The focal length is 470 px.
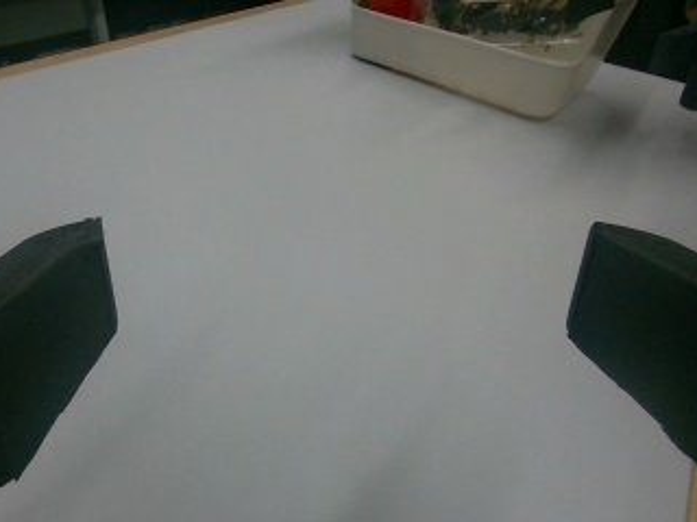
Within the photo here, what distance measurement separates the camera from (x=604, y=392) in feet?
0.697

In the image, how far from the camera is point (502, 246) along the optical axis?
0.280 meters

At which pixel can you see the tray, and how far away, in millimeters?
(491,70), 412 millimeters

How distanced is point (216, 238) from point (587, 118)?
361mm

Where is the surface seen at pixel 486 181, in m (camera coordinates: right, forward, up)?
(0.094, 0.333, 0.055)

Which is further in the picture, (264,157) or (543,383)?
(264,157)

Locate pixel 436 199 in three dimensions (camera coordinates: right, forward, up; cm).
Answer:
(5.5, 30.8, 4.0)

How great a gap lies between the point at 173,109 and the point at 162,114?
10mm

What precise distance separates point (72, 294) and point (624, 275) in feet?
0.287

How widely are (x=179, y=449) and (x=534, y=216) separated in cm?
24.9

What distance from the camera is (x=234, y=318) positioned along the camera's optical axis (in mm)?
211

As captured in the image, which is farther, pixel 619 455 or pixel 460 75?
pixel 460 75

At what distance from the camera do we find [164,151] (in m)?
0.310

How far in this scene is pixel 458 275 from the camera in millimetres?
255

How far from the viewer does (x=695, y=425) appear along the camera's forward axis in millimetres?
71

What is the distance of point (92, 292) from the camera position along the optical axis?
0.239 feet

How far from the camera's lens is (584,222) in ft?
1.021
